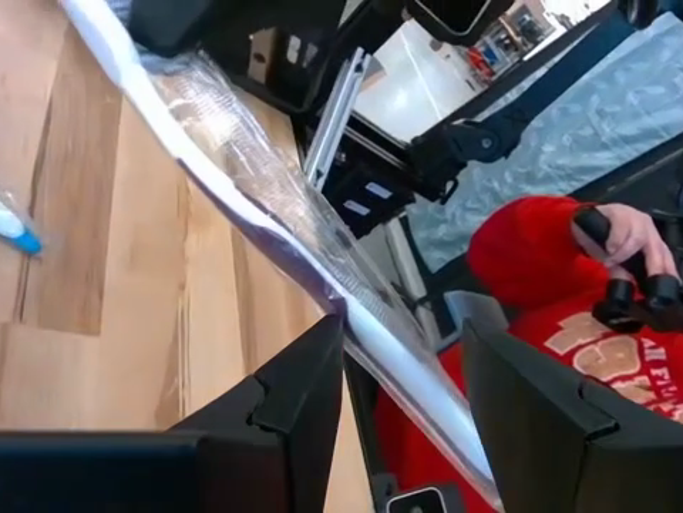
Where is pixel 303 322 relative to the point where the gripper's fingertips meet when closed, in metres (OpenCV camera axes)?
(-0.043, 0.032, 0.252)

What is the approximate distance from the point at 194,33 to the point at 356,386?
0.968ft

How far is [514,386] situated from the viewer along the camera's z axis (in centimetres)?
7.4

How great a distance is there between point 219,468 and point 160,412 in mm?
233

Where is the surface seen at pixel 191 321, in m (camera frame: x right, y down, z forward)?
(-0.092, 0.040, 0.288)

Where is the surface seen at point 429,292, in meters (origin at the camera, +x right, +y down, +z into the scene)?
(0.436, 0.180, 2.273)

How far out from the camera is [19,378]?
8.20 inches

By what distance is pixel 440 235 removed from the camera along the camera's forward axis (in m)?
2.318

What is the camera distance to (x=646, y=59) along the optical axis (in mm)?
1856

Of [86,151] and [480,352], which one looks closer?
[480,352]

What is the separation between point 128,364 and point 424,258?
2.179 metres

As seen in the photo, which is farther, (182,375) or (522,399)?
(182,375)

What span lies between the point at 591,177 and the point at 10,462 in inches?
85.94

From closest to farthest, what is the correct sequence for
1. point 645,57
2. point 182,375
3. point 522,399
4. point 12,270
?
1. point 522,399
2. point 12,270
3. point 182,375
4. point 645,57

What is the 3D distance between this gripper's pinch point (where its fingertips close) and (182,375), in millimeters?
194

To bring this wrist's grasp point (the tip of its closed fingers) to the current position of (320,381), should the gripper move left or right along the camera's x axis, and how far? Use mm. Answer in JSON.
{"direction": "left", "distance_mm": 18}

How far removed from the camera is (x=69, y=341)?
232 millimetres

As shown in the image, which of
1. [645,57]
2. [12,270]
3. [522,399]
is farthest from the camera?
[645,57]

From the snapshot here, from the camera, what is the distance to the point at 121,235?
0.937ft

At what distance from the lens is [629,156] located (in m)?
1.820

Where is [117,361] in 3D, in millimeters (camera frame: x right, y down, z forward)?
(-117, 55, 243)

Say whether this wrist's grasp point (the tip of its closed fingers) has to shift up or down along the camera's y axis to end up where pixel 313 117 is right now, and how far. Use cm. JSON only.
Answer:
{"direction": "up", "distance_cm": 17.2}

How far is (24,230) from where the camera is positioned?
9.44 inches

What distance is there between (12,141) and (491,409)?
0.979ft

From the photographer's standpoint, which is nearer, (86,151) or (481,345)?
(481,345)

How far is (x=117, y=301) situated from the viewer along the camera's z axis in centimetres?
26.1
